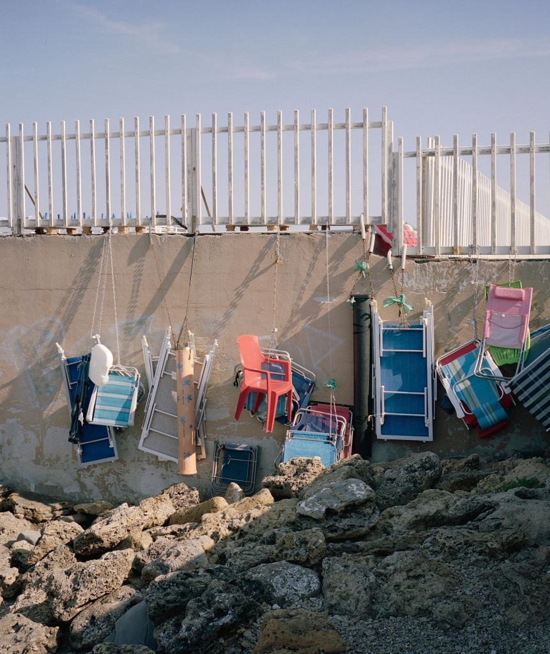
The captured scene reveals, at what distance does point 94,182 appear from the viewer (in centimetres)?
999

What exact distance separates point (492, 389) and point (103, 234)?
506cm

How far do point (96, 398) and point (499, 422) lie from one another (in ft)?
15.4

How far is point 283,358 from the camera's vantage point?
367 inches

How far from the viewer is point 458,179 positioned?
8922 mm

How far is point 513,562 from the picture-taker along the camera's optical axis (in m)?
5.76

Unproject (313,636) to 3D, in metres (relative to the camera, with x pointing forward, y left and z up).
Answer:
(5.00, -0.24, -1.95)

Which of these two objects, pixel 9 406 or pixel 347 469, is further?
pixel 9 406

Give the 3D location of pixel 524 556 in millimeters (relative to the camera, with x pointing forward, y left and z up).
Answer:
(5879, -1843, -1699)

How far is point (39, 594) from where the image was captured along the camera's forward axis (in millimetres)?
6996

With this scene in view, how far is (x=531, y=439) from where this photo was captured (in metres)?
8.57

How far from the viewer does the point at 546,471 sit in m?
7.36

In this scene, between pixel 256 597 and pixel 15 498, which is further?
pixel 15 498

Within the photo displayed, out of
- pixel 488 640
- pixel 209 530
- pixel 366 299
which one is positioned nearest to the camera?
pixel 488 640

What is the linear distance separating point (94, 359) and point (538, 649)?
20.5 ft

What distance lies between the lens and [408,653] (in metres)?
4.94

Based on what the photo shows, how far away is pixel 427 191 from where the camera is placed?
29.6 ft

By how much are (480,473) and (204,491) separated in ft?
11.1

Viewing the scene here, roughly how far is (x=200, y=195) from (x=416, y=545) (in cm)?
513

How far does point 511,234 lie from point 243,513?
4.15 m

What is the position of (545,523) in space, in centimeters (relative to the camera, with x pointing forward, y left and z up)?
(606, -207, -150)

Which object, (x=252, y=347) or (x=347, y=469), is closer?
(x=347, y=469)

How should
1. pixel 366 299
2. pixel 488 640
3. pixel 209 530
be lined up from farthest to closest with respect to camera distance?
pixel 366 299
pixel 209 530
pixel 488 640
